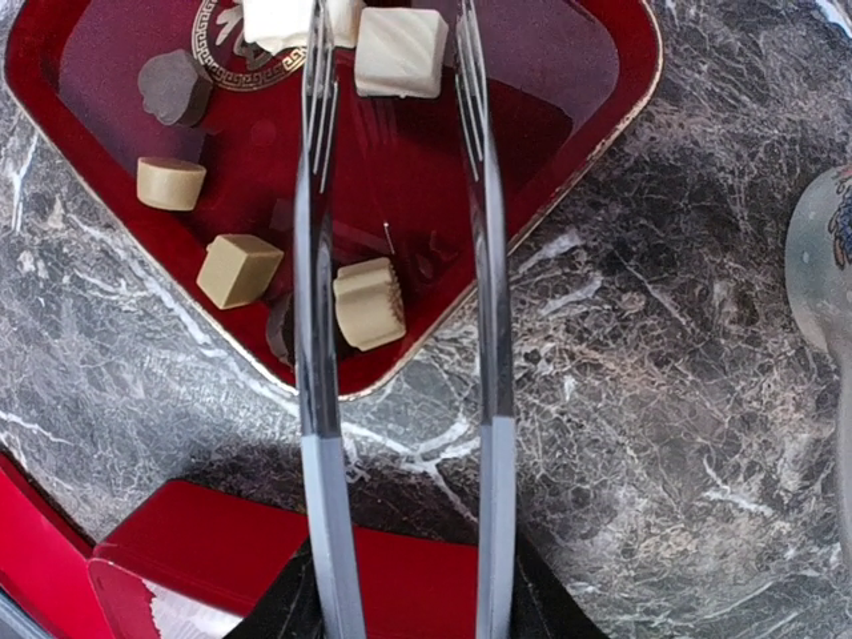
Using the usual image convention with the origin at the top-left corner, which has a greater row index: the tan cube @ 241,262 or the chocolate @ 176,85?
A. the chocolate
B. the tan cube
B. the tan cube
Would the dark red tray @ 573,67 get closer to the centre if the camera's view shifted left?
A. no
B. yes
A. no
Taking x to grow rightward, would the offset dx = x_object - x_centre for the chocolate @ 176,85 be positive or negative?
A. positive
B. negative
B. negative
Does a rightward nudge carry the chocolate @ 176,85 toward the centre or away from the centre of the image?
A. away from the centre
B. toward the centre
B. toward the centre
